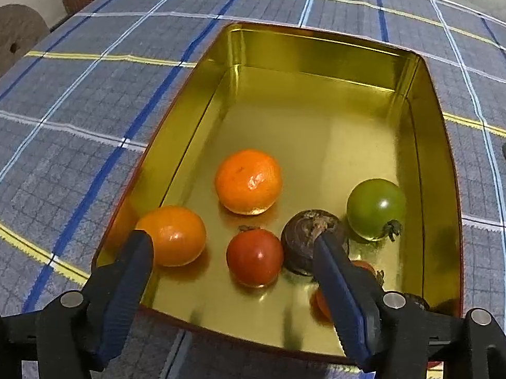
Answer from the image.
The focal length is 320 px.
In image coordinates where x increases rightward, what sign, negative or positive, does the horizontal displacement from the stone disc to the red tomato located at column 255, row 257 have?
Positive.
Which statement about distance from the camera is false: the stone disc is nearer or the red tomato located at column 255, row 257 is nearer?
The stone disc is nearer.
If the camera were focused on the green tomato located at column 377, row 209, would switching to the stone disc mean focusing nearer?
No.
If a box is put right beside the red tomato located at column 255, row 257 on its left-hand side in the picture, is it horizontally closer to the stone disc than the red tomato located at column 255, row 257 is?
Yes.
